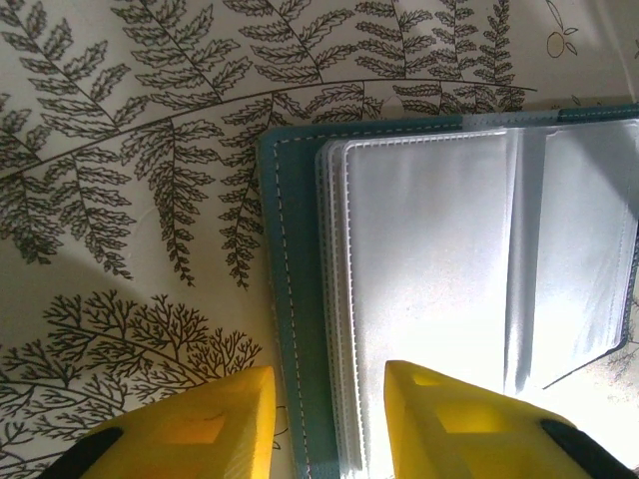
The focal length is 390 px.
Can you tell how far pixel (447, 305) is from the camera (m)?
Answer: 0.110 m.
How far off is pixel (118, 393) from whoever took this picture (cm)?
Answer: 8.5 cm, roughly.
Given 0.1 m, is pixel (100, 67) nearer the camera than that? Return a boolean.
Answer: true
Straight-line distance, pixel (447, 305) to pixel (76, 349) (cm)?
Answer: Roughly 9.2 cm.
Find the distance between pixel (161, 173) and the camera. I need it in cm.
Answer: Estimated at 8.1 cm.
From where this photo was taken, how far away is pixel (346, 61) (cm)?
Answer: Looks like 9.4 cm.
